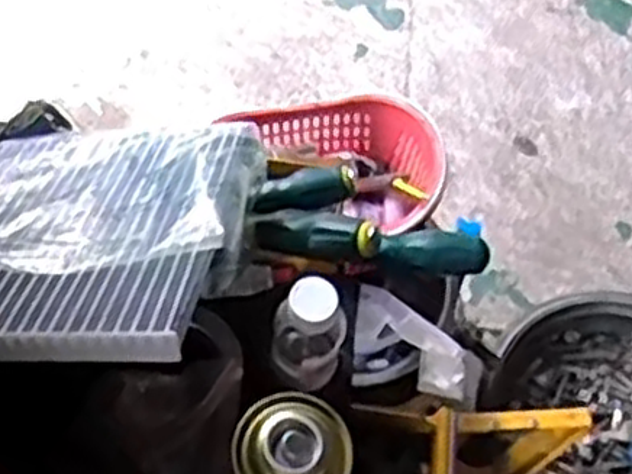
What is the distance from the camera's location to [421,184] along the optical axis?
3.395ft

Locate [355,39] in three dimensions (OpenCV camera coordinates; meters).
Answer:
(0.069, -0.344, 1.713)

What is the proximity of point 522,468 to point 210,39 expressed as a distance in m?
0.913

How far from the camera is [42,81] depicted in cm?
161.3

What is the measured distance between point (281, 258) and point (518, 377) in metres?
0.688

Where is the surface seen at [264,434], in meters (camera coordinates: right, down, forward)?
(-0.027, 0.102, 0.514)

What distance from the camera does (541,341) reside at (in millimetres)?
1291

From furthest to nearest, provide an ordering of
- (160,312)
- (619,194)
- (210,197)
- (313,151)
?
(619,194)
(313,151)
(210,197)
(160,312)

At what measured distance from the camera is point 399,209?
1027mm

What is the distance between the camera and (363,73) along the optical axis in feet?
5.462

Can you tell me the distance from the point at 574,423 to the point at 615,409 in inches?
15.00

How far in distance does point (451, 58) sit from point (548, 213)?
335mm

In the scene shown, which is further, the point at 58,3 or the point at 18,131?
the point at 58,3

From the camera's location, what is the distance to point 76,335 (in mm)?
507

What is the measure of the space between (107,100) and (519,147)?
2.215 ft

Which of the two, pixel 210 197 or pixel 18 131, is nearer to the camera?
pixel 210 197

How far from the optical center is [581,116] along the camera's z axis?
164.8 cm

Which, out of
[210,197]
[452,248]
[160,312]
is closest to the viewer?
[160,312]

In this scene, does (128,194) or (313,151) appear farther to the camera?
(313,151)

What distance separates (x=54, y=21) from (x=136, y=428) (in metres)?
1.245

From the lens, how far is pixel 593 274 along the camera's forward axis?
149.2 centimetres

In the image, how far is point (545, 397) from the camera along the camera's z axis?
1289mm

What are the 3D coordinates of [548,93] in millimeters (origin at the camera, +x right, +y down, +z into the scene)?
(389, -241, 1665)
